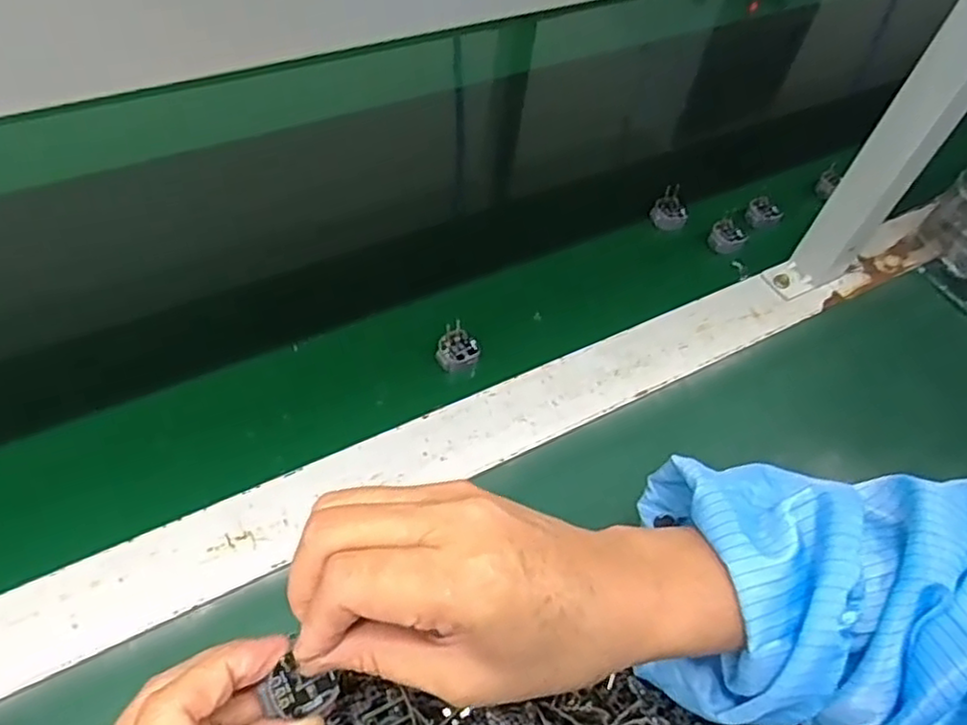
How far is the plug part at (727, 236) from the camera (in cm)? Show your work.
Endpoints: (712, 250), (737, 225)
Actual span: about 2.9 cm
Span in pixels = sqrt((737 - 712)^2 + (250 - 225)^2) = 35 px
Focal length: about 700 px
Depth = focal length * actual span / span in pixels = 700 * 2.9 / 35 = 58.0 cm
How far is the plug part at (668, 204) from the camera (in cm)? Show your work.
Endpoints: (670, 184), (670, 231)
Actual span: about 3.8 cm
Span in pixels = 231 - 184 = 47 px
Depth = focal length * actual span / span in pixels = 700 * 3.8 / 47 = 56.6 cm
